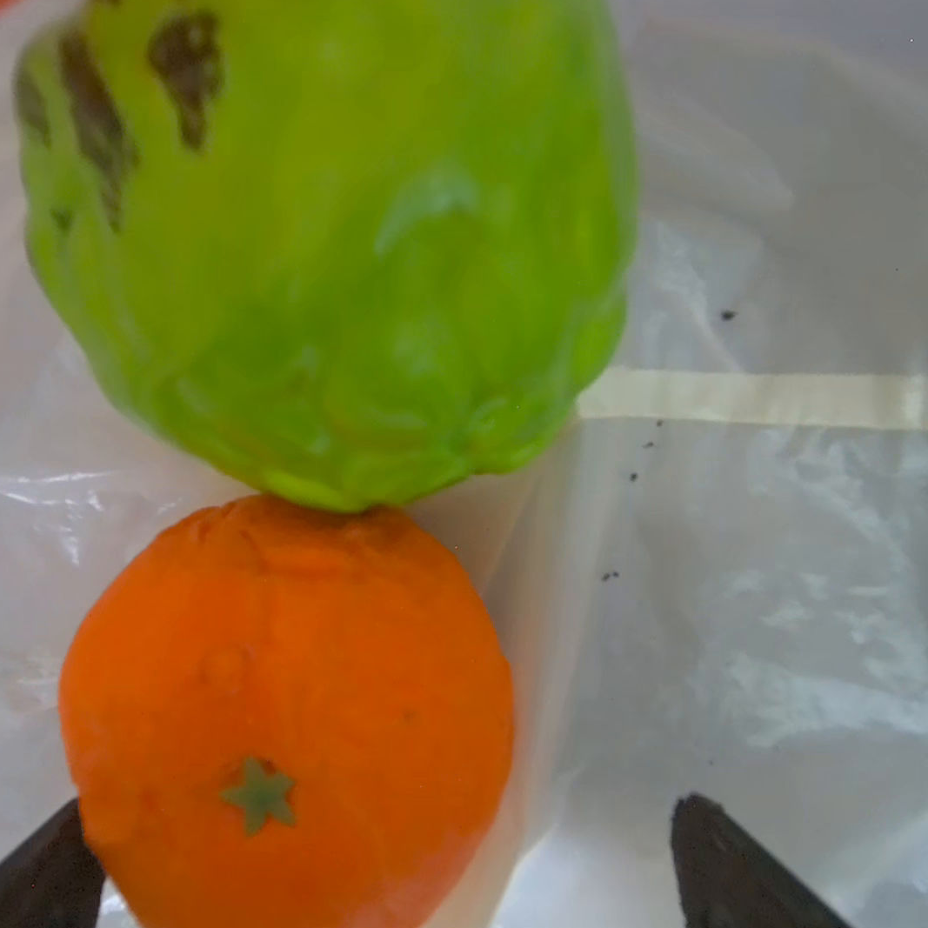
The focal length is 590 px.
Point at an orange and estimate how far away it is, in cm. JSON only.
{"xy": [277, 729], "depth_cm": 7.6}
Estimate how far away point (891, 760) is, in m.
0.108
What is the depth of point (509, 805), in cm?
12.7
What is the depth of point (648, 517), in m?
0.116
